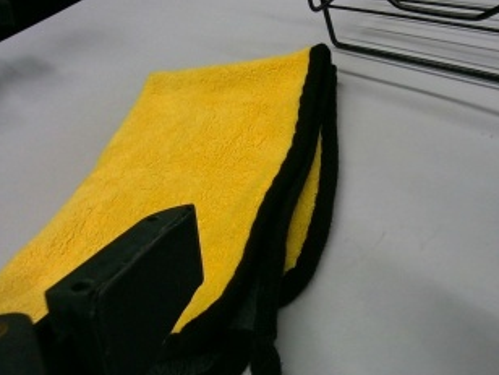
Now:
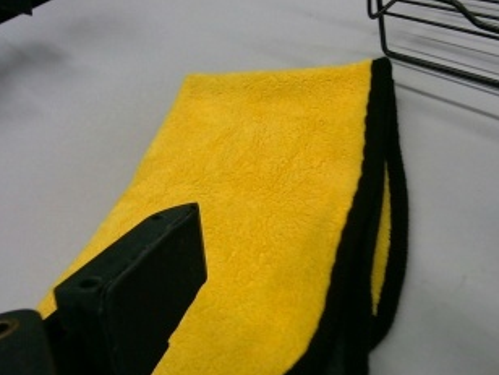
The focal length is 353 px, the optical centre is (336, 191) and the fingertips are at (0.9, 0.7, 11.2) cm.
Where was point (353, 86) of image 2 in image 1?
[295, 72]
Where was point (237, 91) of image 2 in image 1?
[194, 85]
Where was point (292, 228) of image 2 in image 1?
[227, 196]
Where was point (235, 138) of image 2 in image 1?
[187, 125]
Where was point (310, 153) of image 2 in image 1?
[252, 133]
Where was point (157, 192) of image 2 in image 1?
[114, 175]
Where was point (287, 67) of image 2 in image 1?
[239, 60]
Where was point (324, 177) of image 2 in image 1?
[262, 152]
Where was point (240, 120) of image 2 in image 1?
[194, 110]
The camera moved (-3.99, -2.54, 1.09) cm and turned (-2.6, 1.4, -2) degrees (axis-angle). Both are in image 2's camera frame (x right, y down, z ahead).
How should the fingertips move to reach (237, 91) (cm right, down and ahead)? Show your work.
Same point in image 1: (194, 85)
Lens distortion: small
Without the rotation = (194, 85) rotated by (2.6, -1.4, 2) degrees = (186, 61)
Disparity in x = 186 - 237 = -51 px
Pixels from centre = 186 - 336 = -150 px
Depth = (focal length × move right - pixels from centre × move ahead) / disparity = (353 × (-3.99) - (-150) × 1.09) / (-51) = (-1408.47 - (-163.5)) / (-51) = -1244.97 / (-51) = 24.4 cm
Right of the camera = (x - centre x) × depth / focal length = (237 - 336) × 24.4 / 353 = -6.8 cm
Down from the camera = (y - centre y) × depth / focal length = (91 - 191) × 24.4 / 353 = -6.9 cm
Offset = (right, down, depth) - fingertips = (-6.8, -6.9, 24.4) - (0.9, 0.7, 11.2) = (-7.7, -7.6, 13.2) cm
Between the fingers? no
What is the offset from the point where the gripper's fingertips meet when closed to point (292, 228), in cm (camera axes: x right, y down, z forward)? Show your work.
Same point in image 1: (227, 196)
Lens distortion: small
Without the rotation = (227, 196) rotated by (2.6, -1.4, 2) degrees = (218, 176)
Disparity in x = 218 - 292 = -74 px
Pixels from centre = 218 - 336 = -118 px
Depth = (focal length × move right - pixels from centre × move ahead) / disparity = (353 × (-3.99) - (-118) × 1.09) / (-74) = (-1408.47 - (-128.62)) / (-74) = -1279.85 / (-74) = 17.3 cm
Right of the camera = (x - centre x) × depth / focal length = (292 - 336) × 17.3 / 353 = -2.2 cm
Down from the camera = (y - centre y) × depth / focal length = (228 - 191) × 17.3 / 353 = 1.8 cm
Offset = (right, down, depth) - fingertips = (-2.2, 1.8, 17.3) - (0.9, 0.7, 11.2) = (-3.1, 1.1, 6.1) cm
Between the fingers? no
